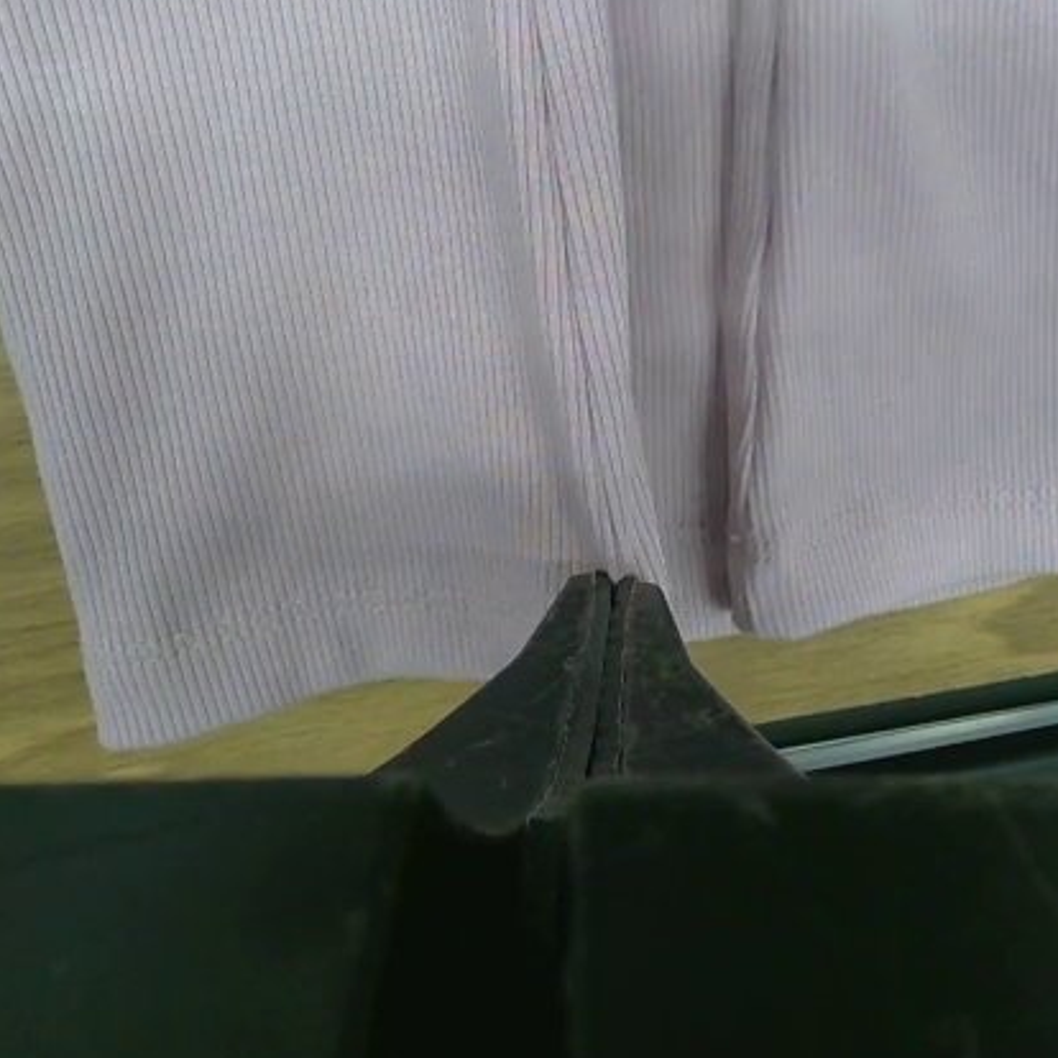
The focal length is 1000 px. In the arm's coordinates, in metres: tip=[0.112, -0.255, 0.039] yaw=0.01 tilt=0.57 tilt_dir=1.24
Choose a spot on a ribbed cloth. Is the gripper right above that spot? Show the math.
Ribbed cloth: pixel (747, 236)
Going straight down, the gripper lands at: (599, 556)
Offset right in the picture ≈ 0.026 m
Offset up in the picture ≈ 0.050 m
Picture right, in the arm's axes = (cos(yaw), sin(yaw)) = (cos(0.01), sin(0.01)) = (1.000, 0.010)
Picture up, in the arm's axes = (-sin(yaw), cos(yaw)) = (-0.010, 1.000)
Move = offset right × picture right + offset up × picture up = 0.026 × (1.000, 0.010) + 0.050 × (-0.010, 1.000) = (0.025, 0.050) m
Goal = tip + move = (0.112, -0.255) + (0.025, 0.050) = (0.137, -0.205) m
Distance to move = √(0.025² + 0.050²) = 0.056 m
Lined up (within 0.02 m)? 0.056 ≥ 0.02, so no
